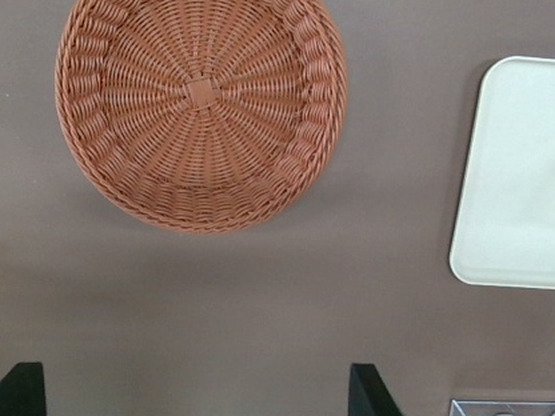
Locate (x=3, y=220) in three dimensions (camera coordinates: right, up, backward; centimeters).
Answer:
(-32.3, -1.5, -58.5)

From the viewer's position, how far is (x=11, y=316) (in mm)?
617

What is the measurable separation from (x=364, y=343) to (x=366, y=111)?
289mm

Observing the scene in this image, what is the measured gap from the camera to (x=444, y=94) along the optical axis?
23.14 inches

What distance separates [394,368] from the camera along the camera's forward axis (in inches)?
26.48

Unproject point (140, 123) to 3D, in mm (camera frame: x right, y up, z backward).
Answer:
(-151, 93, -559)

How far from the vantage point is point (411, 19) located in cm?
56.4

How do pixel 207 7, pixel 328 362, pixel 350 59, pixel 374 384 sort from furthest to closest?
pixel 328 362 → pixel 350 59 → pixel 207 7 → pixel 374 384

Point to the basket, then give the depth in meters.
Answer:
(202, 83), 0.554 meters

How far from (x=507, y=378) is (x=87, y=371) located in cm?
54.0

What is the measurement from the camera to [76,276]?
2.002 ft

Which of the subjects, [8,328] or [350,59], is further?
[8,328]

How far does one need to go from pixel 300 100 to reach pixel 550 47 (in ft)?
0.91

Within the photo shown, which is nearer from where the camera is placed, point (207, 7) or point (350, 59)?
point (207, 7)

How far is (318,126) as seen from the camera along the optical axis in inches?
21.55

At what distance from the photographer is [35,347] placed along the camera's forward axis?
63.0 cm

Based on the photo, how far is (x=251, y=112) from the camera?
567 millimetres

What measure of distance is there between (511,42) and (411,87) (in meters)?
0.12
